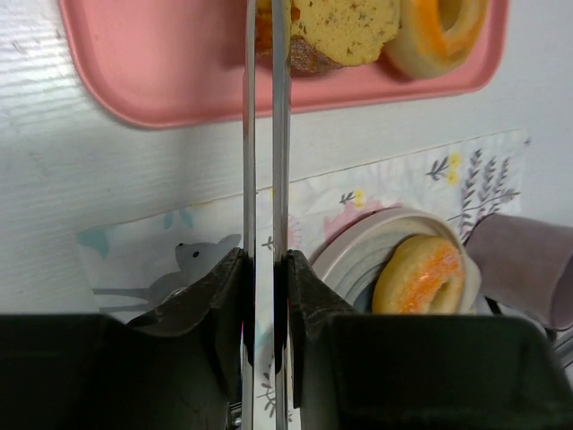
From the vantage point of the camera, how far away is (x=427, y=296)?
261 mm

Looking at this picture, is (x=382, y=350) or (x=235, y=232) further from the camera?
(x=235, y=232)

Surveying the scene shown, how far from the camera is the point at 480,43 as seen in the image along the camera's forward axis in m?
0.279

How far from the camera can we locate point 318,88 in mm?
221

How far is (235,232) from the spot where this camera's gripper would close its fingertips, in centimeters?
7.6

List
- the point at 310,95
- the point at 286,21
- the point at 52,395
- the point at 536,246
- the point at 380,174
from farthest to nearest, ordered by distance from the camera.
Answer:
the point at 536,246, the point at 380,174, the point at 310,95, the point at 286,21, the point at 52,395

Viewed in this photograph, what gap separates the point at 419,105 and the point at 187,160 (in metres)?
0.183

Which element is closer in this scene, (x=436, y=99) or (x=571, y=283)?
(x=436, y=99)

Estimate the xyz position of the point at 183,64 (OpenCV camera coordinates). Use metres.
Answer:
(-0.050, -0.080, 0.182)

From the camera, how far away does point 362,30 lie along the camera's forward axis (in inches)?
6.82

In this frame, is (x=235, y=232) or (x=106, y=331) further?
(x=235, y=232)

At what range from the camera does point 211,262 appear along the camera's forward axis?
0.718 feet

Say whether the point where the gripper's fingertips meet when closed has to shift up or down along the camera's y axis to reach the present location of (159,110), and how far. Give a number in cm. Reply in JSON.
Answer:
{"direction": "up", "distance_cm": 7.3}

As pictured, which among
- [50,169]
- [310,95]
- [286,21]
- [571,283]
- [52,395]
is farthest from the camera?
[571,283]

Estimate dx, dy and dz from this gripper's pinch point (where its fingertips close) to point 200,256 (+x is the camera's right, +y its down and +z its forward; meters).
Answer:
(-0.043, 0.007, 0.066)

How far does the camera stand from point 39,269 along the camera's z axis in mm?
177

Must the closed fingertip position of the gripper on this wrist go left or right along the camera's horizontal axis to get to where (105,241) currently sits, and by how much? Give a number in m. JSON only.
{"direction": "left", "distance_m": 0.088}

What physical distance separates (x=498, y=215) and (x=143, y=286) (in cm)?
32.9

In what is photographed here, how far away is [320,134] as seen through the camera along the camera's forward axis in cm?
23.4

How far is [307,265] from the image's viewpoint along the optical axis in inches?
4.71

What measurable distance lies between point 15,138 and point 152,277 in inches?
3.79

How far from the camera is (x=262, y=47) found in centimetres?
16.8

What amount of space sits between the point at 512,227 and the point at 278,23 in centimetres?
29.6

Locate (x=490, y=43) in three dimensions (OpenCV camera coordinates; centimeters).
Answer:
(17.0, -14.1, 28.1)

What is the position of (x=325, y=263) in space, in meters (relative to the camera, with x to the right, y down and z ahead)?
(0.032, 0.032, 0.246)

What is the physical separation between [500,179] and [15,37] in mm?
384

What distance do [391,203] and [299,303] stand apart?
211mm
